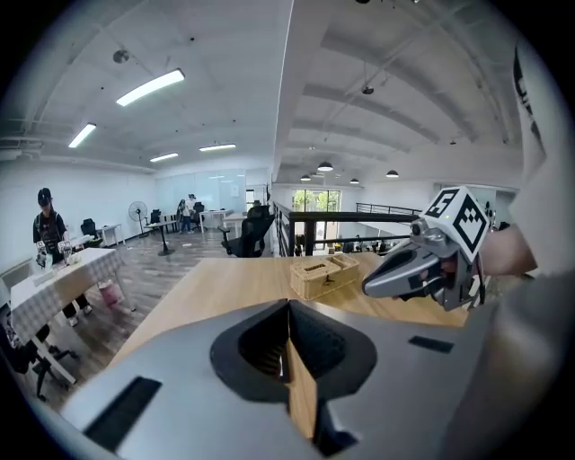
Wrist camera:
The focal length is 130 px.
nearer to lens (the spot at (210, 243) / the spot at (198, 152)):
The spot at (210, 243)
Distance (the spot at (361, 114), the spot at (299, 216)):
4.7 m
the spot at (256, 222) camera distance:
1.7 m
lens-to-spot at (217, 161) distance:
5.1 m
the spot at (361, 114) distance from viewpoint:
3.2 m
